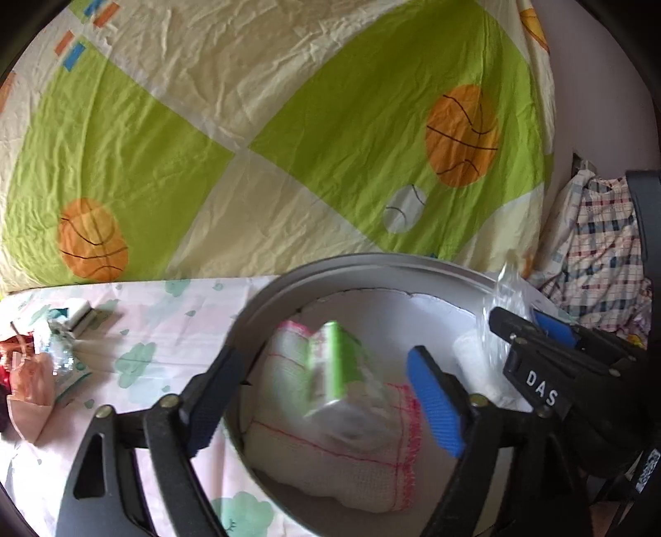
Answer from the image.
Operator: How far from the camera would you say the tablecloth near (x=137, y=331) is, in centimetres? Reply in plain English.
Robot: From where the picture was taken, the tablecloth near (x=137, y=331) is about 23.0 cm away.
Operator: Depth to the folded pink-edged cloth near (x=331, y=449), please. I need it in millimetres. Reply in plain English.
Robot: The estimated depth of the folded pink-edged cloth near (x=331, y=449) from the camera is 109 mm.
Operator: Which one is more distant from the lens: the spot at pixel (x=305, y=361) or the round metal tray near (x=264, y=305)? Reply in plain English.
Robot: Comparing the spot at pixel (x=305, y=361) with the round metal tray near (x=264, y=305), the object at greater depth is the round metal tray near (x=264, y=305).
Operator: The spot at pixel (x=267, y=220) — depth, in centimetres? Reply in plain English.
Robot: From where the picture was taken, the spot at pixel (x=267, y=220) is about 31.3 cm away.
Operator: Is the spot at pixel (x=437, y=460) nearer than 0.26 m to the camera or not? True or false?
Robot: true
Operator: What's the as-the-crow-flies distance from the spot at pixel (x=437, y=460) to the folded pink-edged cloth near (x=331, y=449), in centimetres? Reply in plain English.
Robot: The spot at pixel (x=437, y=460) and the folded pink-edged cloth near (x=331, y=449) sit about 8.0 cm from each other.
